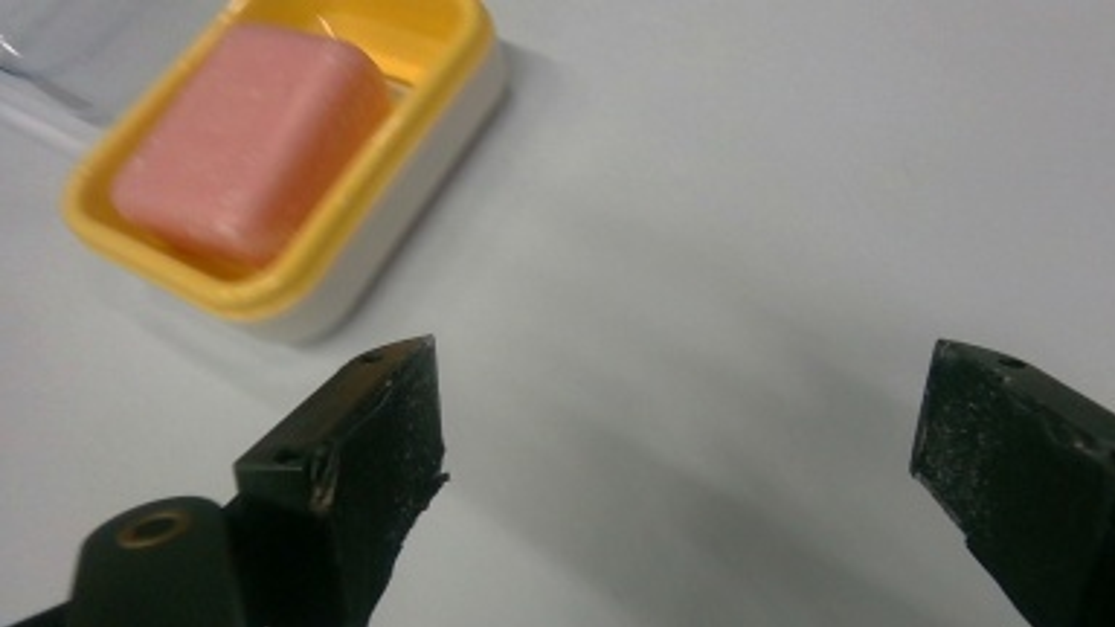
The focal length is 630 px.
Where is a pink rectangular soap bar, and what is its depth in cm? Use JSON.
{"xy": [259, 134], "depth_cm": 18.3}
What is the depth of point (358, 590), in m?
0.071
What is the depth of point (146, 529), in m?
0.063
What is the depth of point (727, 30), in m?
0.235
